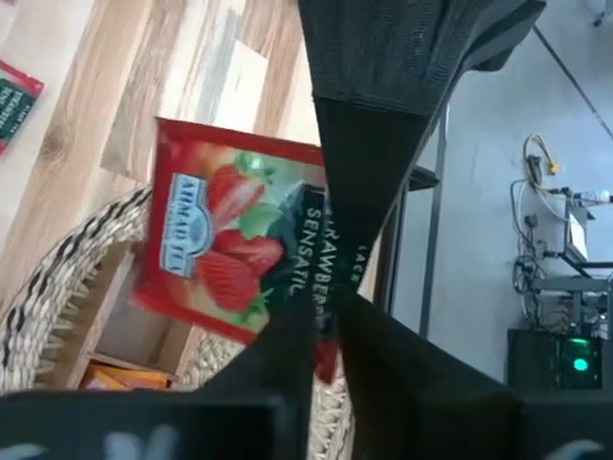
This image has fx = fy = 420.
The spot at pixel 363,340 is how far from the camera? roughly 80 mm
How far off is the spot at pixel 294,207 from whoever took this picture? roughly 113 mm
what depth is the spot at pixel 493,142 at roughly 2660 mm
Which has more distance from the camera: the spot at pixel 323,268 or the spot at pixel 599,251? the spot at pixel 599,251
